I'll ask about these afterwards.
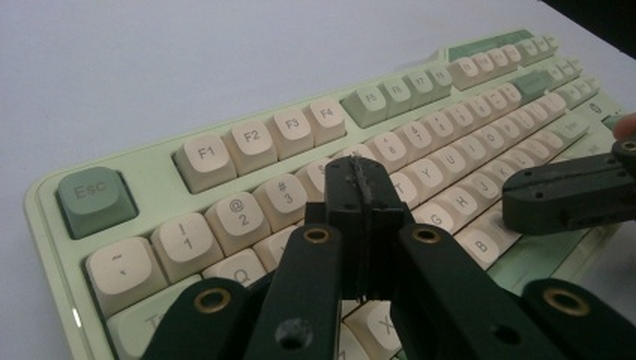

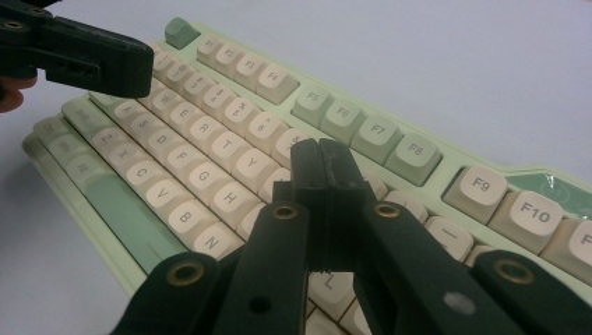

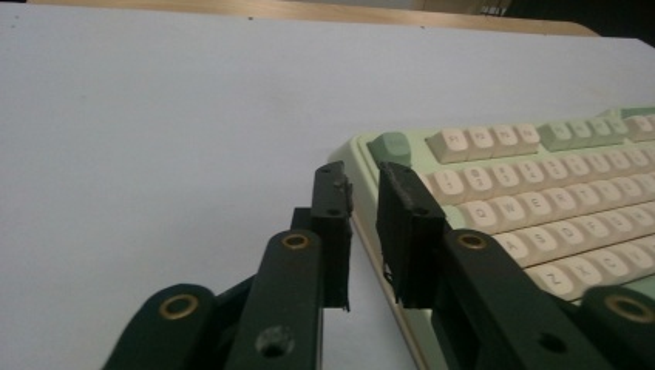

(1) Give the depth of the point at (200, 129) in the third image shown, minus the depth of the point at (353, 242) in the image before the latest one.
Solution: 0.133 meters
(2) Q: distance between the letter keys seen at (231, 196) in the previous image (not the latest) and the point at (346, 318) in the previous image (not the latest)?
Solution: 0.069 meters
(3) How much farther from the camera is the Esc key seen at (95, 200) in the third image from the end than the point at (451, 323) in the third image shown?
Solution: 0.027 meters
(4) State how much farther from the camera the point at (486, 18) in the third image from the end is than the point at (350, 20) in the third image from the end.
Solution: 0.077 meters
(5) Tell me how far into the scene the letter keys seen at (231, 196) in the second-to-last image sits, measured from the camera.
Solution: 0.137 meters
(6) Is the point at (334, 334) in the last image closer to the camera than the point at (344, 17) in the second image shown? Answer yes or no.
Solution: Yes
